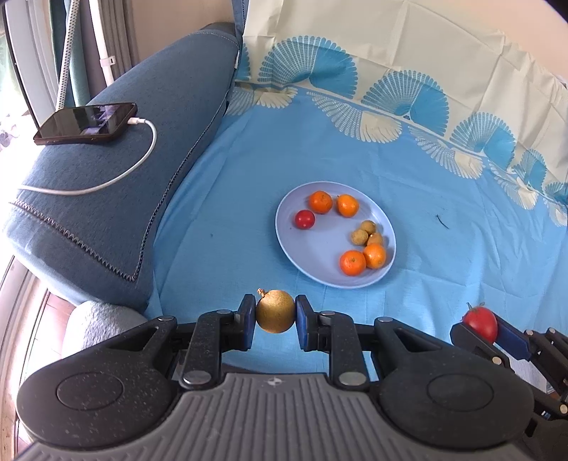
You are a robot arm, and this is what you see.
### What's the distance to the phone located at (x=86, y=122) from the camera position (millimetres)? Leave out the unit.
248

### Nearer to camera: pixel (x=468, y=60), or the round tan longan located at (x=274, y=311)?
round tan longan located at (x=274, y=311)

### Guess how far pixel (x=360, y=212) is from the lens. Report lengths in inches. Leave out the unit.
17.0

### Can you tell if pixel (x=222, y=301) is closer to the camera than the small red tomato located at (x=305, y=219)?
Yes

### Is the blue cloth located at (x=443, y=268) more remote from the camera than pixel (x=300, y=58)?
No

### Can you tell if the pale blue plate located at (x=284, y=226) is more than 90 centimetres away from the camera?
No

